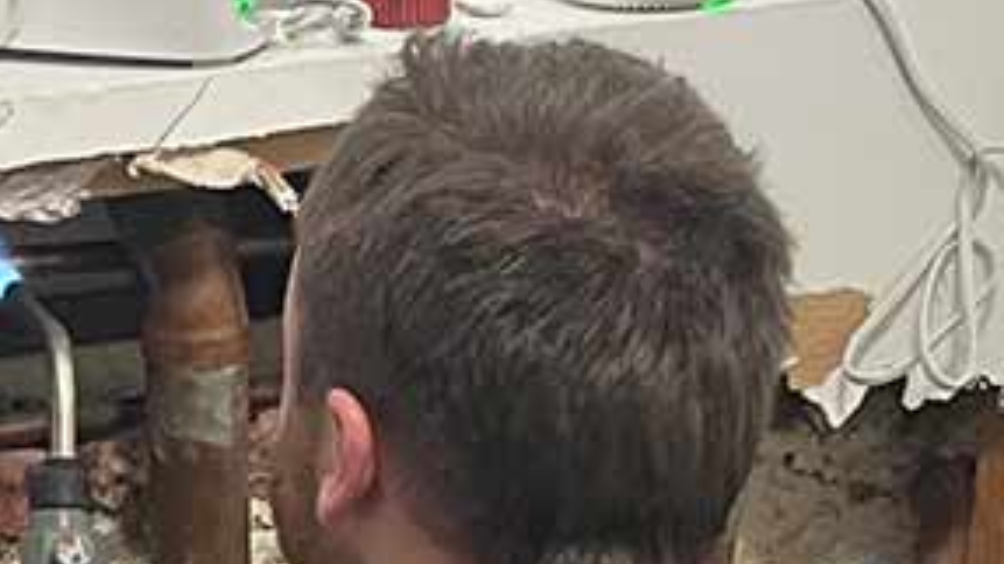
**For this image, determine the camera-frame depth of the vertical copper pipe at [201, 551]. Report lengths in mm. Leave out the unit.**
2288

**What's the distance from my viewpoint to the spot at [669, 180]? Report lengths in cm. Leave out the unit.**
182.0

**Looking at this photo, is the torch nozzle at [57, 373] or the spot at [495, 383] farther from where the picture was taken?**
torch nozzle at [57, 373]

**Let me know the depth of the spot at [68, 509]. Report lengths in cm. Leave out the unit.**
219.2

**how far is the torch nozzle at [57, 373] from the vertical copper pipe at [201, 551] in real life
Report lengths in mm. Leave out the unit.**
130

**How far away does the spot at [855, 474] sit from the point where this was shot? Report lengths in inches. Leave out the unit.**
101.1

